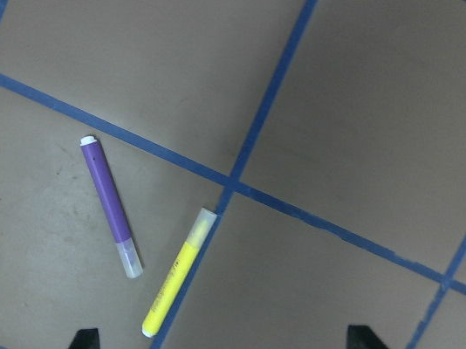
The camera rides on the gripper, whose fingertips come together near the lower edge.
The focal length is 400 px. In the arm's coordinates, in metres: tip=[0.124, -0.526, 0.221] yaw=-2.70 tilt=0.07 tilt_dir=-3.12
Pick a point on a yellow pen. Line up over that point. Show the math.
Yellow pen: at (188, 254)
Where the gripper would land: (189, 219)
Offset right in the picture ≈ -0.002 m
Offset up in the picture ≈ -0.031 m
Picture right, in the arm's axes = (cos(yaw), sin(yaw)) = (cos(-2.70), sin(-2.70)) = (-0.904, -0.427)
Picture up, in the arm's axes = (-sin(yaw), cos(yaw)) = (0.427, -0.904)
Move = offset right × picture right + offset up × picture up = -0.002 × (-0.904, -0.427) + (-0.031) × (0.427, -0.904) = (-0.011, 0.029) m
Goal = tip + move = (0.124, -0.526) + (-0.011, 0.029) = (0.113, -0.497) m
Distance to move = √((-0.011)² + 0.029²) = 0.031 m
Lined up before moving (within 0.02 m)? 0.031 ≥ 0.02, so no
